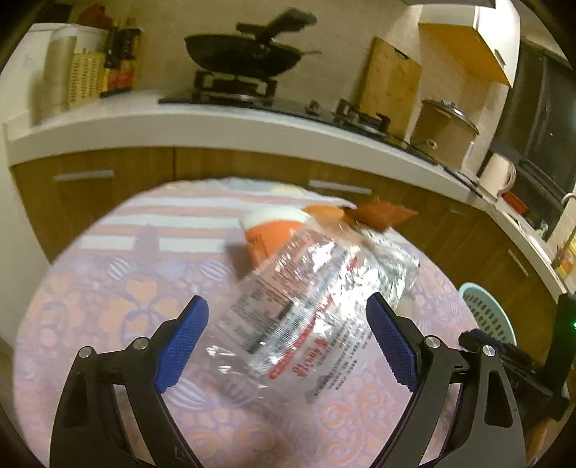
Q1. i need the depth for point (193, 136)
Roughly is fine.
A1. I'd estimate 27 cm.

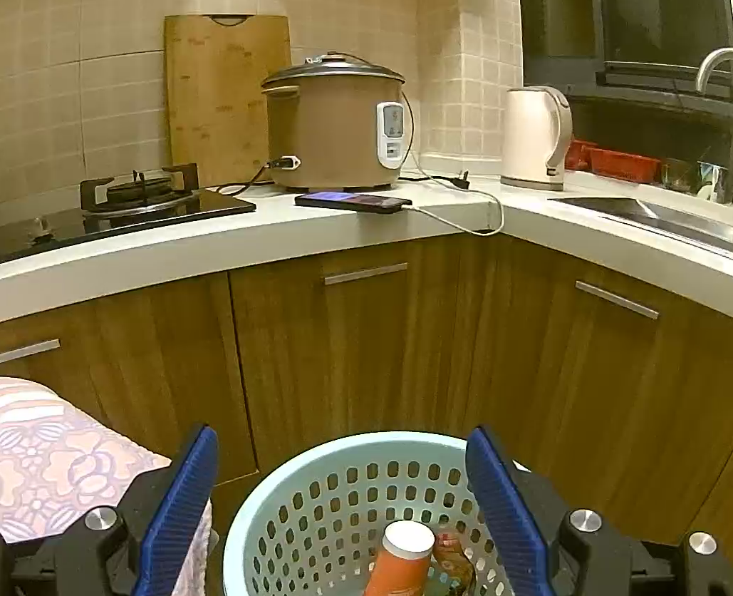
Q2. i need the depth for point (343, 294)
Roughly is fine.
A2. I'd estimate 63 cm.

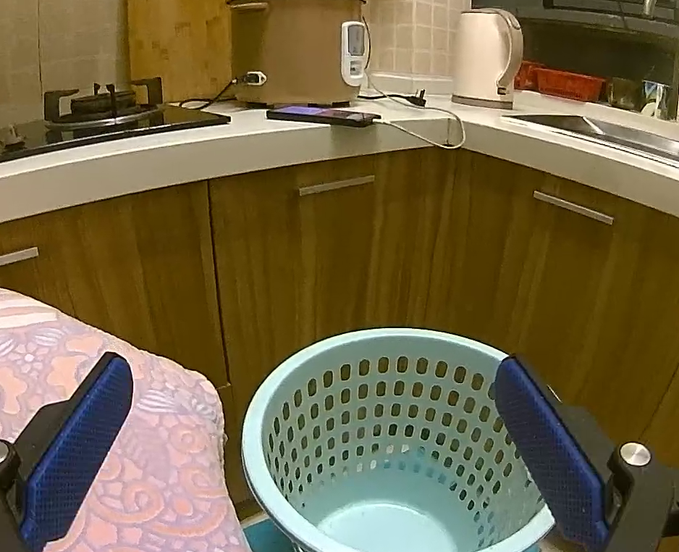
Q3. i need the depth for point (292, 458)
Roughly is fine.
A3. I'd estimate 41 cm.

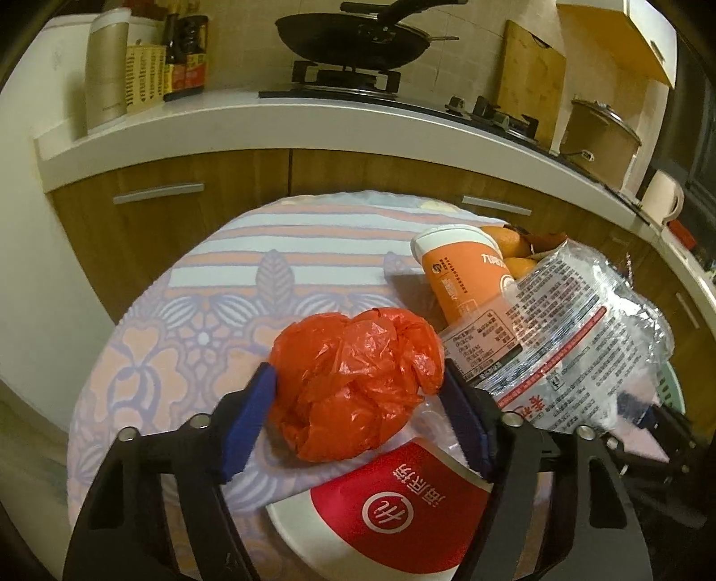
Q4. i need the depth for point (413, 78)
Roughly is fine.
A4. I'd estimate 64 cm.

